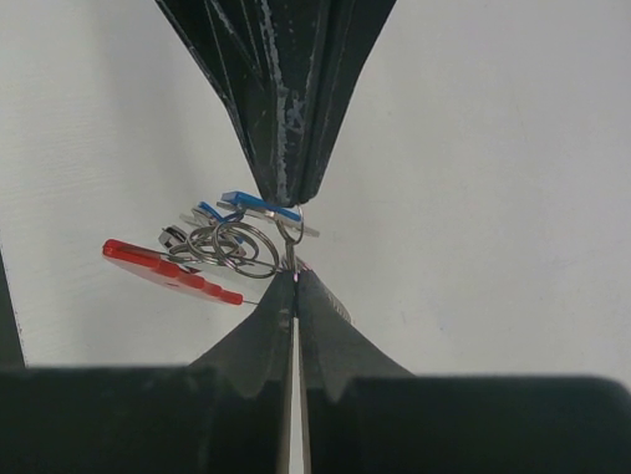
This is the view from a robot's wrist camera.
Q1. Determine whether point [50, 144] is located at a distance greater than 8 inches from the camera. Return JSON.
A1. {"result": true}

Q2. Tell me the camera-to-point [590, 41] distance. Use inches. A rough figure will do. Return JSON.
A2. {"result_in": 20}

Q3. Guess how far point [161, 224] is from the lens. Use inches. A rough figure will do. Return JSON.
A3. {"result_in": 13}

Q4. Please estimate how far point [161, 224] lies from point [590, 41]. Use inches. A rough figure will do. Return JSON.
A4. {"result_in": 19}

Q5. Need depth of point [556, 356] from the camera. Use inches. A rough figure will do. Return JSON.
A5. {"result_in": 18}

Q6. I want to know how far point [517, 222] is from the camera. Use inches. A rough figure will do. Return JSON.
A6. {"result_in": 18}

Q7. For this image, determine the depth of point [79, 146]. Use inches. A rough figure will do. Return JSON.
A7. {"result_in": 13}

